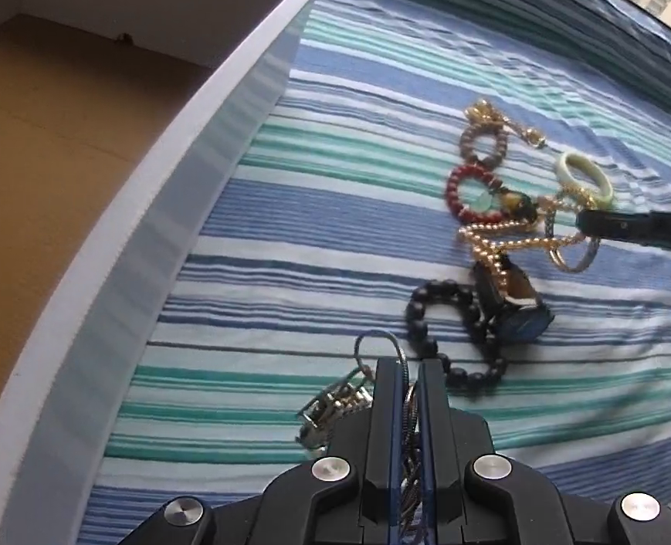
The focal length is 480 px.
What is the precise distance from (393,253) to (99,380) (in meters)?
0.21

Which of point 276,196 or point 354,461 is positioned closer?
point 354,461

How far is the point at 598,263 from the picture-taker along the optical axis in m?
0.39

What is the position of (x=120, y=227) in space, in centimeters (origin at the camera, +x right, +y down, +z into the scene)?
(-7.8, -1.5, 15.9)

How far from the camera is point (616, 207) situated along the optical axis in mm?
454

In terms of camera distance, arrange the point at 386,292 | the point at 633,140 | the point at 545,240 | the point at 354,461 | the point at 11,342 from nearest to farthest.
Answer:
the point at 354,461, the point at 11,342, the point at 386,292, the point at 545,240, the point at 633,140

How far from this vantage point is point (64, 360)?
12.9cm

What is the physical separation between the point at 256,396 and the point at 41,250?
151 mm

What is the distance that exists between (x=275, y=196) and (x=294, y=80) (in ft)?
0.47

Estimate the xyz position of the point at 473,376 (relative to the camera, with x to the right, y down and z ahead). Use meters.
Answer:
(0.082, 0.064, 0.276)

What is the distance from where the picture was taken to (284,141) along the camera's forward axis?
1.159ft

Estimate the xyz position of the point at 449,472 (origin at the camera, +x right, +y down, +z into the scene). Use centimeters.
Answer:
(1.8, 3.3, 7.2)

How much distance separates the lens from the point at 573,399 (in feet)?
0.96

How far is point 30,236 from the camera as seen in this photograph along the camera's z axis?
0.24 metres

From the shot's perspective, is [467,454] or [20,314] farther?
[20,314]

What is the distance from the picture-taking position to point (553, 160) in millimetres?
465

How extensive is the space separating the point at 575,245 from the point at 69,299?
397 mm

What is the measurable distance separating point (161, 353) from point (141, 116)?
0.18 metres

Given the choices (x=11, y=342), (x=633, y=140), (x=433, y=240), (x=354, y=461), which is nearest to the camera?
(x=354, y=461)

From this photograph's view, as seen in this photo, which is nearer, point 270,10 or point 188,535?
point 188,535

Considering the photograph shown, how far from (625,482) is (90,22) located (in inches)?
22.53

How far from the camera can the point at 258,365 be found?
0.821 ft

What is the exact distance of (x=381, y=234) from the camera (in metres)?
0.33
